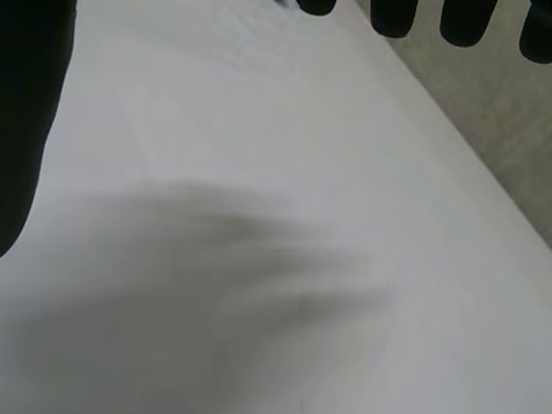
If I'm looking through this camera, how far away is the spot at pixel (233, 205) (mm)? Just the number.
254

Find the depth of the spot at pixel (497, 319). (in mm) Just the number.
362

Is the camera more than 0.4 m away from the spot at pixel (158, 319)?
No

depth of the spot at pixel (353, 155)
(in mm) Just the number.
385

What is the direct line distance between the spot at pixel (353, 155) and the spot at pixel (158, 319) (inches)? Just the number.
9.3

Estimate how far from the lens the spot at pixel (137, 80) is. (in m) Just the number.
0.274

